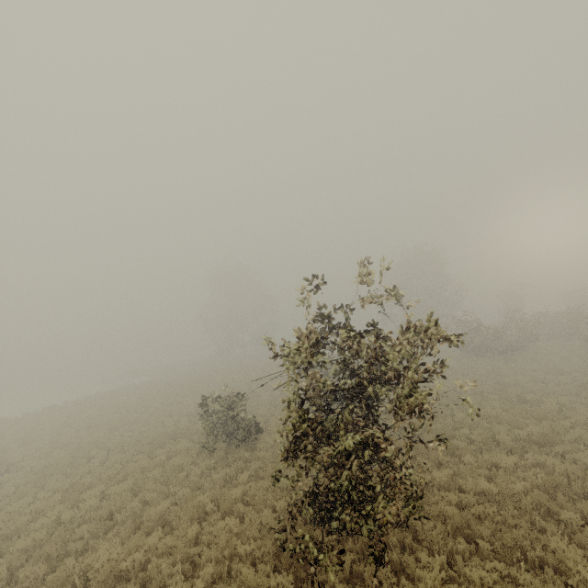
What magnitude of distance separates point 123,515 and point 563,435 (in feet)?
53.6

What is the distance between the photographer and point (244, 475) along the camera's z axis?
11.1 metres

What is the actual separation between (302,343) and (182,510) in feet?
26.1

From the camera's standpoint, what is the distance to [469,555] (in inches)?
268

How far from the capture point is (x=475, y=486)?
902 cm

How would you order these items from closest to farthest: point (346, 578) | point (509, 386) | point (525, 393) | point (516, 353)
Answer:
1. point (346, 578)
2. point (525, 393)
3. point (509, 386)
4. point (516, 353)

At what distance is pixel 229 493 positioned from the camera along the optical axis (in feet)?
33.1

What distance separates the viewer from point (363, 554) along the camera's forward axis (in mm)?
7355

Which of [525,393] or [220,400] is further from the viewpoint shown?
[525,393]

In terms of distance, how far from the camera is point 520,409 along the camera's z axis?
14367mm

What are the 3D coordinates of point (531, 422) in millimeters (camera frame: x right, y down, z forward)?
(10514, 5674, 13016)

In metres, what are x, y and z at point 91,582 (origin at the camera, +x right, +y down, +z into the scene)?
(-4.75, 6.78, 6.89)

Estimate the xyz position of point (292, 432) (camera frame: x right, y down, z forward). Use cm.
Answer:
(-3, 290, 616)

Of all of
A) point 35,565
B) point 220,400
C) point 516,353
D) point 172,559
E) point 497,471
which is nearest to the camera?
point 172,559

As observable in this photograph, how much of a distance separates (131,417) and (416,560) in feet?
69.5

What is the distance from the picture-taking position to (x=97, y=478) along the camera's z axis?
13.2 m

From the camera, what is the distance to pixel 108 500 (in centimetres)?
1066

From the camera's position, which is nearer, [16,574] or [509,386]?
[16,574]

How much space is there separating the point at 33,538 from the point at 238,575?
7.94m

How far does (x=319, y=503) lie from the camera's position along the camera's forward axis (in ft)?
21.3

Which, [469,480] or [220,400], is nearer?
[469,480]

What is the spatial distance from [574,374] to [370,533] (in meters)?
22.3

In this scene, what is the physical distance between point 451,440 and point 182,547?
10.1 metres
